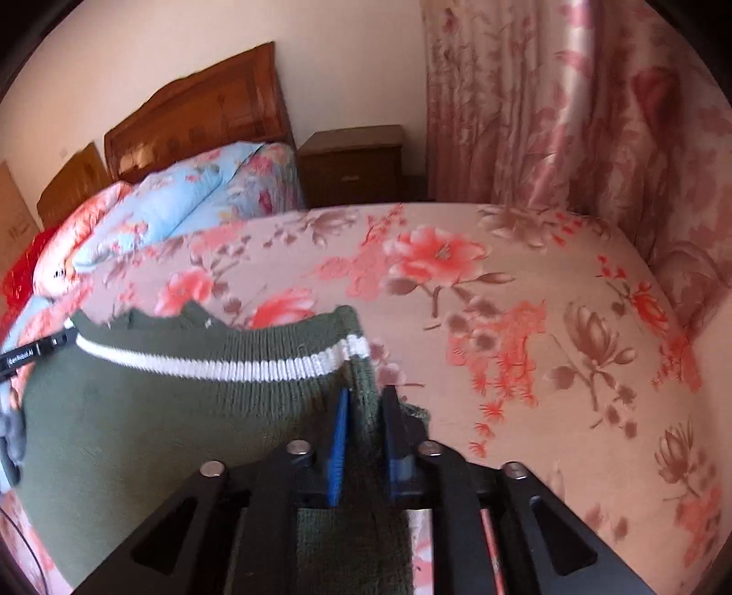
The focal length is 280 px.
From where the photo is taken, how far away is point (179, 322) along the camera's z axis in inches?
7.04

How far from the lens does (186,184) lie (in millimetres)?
775

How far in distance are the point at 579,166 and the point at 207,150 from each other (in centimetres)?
170.6

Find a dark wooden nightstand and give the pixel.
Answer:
(352, 165)

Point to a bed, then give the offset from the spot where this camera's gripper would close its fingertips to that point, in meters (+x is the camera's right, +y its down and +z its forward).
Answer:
(525,284), offset (0.120, -0.063, 0.057)

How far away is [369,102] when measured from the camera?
1116mm

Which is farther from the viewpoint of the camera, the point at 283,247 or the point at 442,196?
the point at 442,196

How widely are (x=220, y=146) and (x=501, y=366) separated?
1684 millimetres

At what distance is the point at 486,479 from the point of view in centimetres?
6.3

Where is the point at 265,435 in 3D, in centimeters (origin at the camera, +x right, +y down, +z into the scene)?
(-4.7, 5.4, 11.9)

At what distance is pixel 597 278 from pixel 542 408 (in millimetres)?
143

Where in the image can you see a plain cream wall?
(347,60)

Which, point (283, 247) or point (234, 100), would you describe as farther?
point (234, 100)

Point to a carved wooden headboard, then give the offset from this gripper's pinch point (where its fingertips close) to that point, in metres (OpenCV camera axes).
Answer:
(201,114), offset (-0.907, -1.168, 0.918)

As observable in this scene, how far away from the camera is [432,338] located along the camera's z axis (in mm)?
169

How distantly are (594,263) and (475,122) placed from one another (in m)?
0.451

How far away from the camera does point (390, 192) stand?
1.184m

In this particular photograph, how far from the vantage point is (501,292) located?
18.4 cm

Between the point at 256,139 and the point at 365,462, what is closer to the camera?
the point at 365,462

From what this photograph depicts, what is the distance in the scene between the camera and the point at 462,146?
24.84 inches

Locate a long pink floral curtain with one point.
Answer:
[571, 105]

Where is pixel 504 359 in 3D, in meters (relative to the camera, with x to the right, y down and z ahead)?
(0.084, 0.024, 0.153)
